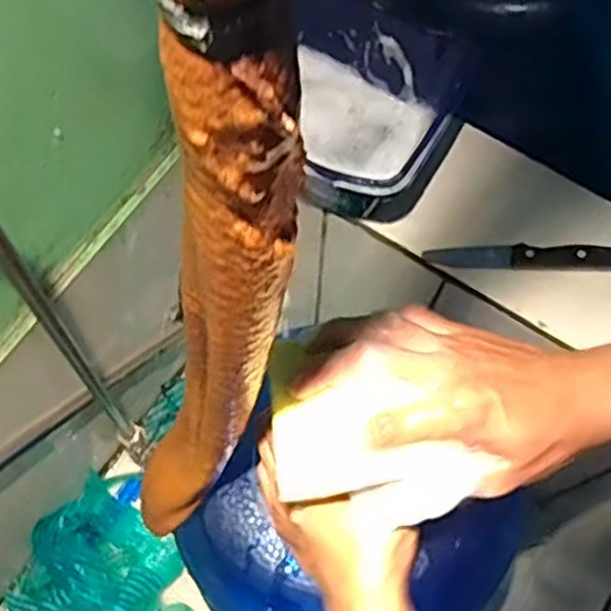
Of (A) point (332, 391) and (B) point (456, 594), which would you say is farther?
(B) point (456, 594)

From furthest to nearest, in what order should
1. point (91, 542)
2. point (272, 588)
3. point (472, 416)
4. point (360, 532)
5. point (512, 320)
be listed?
point (91, 542)
point (512, 320)
point (272, 588)
point (360, 532)
point (472, 416)

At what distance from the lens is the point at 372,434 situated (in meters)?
0.360

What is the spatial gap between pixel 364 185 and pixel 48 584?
58.8 centimetres

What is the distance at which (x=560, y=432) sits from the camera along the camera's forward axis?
14.58 inches

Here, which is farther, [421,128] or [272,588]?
[421,128]

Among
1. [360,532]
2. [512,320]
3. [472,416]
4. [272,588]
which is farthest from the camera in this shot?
[512,320]

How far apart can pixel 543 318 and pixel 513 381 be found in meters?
0.226

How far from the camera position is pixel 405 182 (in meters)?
0.536

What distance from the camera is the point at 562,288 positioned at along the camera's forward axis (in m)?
0.591

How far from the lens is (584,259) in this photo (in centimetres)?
59.5

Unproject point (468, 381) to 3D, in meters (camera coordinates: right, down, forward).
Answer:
(0.081, 0.039, 0.364)

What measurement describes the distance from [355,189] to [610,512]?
36.8 cm

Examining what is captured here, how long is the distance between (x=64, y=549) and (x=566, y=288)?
0.591 meters

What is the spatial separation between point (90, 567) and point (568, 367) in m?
0.611

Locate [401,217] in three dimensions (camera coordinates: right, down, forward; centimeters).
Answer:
(7.9, -7.2, 60.9)

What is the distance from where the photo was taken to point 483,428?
1.178 feet

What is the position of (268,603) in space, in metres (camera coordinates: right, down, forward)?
(-0.024, 0.197, 0.462)

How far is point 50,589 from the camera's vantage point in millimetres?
787

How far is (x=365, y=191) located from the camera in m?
0.532

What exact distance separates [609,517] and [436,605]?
17.9 centimetres

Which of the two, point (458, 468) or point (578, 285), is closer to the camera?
point (458, 468)

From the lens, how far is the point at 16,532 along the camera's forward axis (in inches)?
31.68
